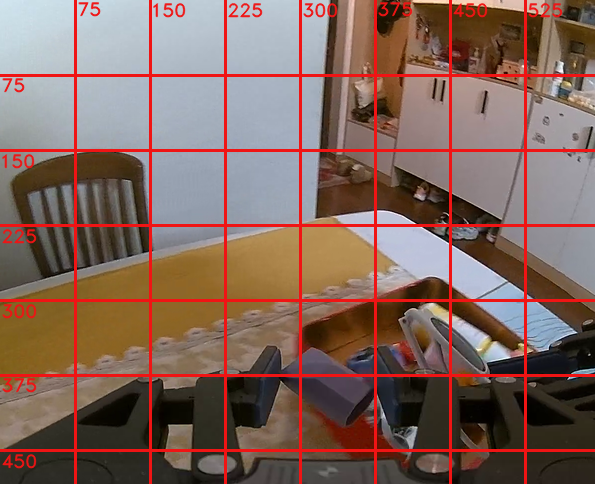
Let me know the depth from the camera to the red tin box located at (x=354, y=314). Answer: roughly 1.1 feet
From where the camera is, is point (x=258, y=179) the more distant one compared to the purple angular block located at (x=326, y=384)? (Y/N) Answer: Y
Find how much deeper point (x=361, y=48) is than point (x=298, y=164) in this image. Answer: roughly 4.5 feet
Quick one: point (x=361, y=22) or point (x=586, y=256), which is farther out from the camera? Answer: point (x=361, y=22)
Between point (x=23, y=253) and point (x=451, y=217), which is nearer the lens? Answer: point (x=23, y=253)
